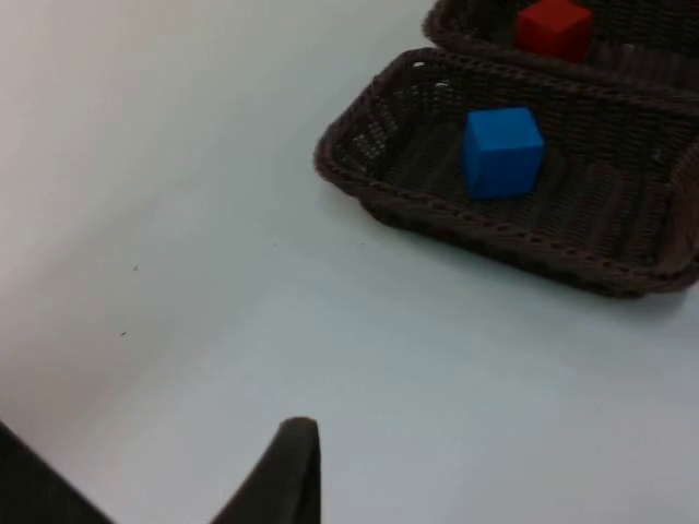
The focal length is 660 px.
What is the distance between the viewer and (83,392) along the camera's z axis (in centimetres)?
46.8

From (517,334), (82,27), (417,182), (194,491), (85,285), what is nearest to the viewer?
(194,491)

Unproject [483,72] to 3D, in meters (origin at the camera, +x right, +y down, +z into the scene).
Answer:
(0.118, -0.184, 0.587)

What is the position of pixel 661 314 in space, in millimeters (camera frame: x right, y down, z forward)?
(223, 24, 480)

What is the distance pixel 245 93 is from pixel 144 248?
228 millimetres

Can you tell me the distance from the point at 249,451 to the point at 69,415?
0.130 m

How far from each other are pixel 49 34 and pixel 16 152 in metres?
0.229

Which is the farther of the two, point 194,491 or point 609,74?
point 609,74

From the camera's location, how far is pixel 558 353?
0.464 meters

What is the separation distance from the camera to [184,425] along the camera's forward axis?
0.446 metres

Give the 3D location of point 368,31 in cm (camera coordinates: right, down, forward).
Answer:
(2.3, -28.6, 76.3)

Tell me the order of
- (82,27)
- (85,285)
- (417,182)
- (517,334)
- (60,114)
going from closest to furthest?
(517,334)
(85,285)
(417,182)
(60,114)
(82,27)

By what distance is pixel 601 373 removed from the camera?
17.75 inches

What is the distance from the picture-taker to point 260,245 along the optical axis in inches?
21.69

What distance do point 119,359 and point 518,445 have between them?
283mm

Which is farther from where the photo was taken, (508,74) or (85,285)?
(508,74)

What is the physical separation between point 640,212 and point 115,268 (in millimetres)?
423

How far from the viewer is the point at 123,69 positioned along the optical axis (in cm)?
74.1

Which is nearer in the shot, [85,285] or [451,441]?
[451,441]

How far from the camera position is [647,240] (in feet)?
1.669

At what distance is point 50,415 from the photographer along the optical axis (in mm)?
457

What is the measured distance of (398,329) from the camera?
486 mm

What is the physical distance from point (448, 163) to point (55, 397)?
14.32 inches
